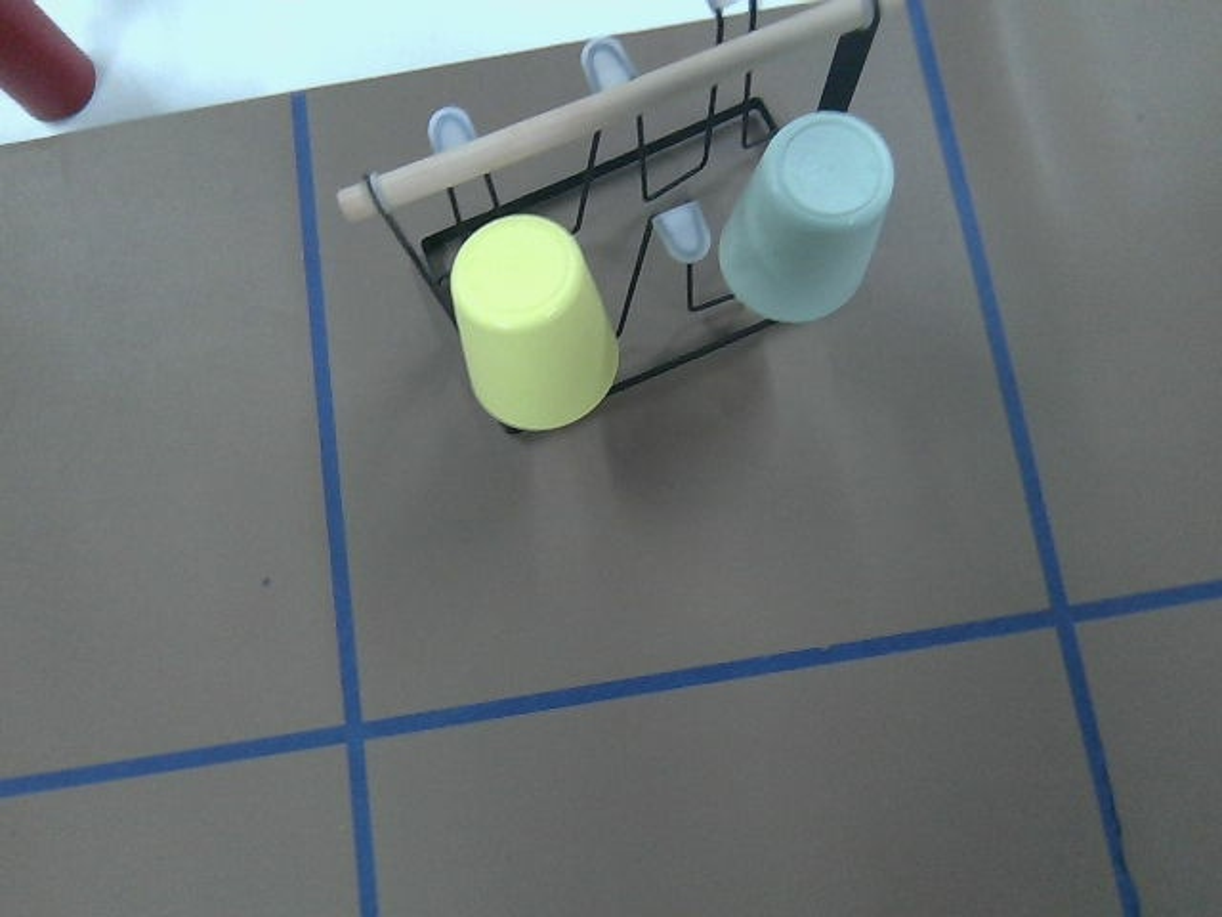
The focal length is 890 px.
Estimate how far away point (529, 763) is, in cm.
49.6
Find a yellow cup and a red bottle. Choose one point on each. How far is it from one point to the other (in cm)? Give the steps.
Yellow cup: at (541, 352), depth ≈ 38.9 cm
Red bottle: at (48, 75), depth ≈ 65.5 cm
Gap in the image plane ≈ 45.6 cm
Depth gap = 65.5 - 38.9 = 26.6 cm
Total distance = √(gap in the image plane² + depth gap²) = √(45.6² + 26.6²) = 52.8 cm
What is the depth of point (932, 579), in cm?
50.4
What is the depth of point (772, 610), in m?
0.505
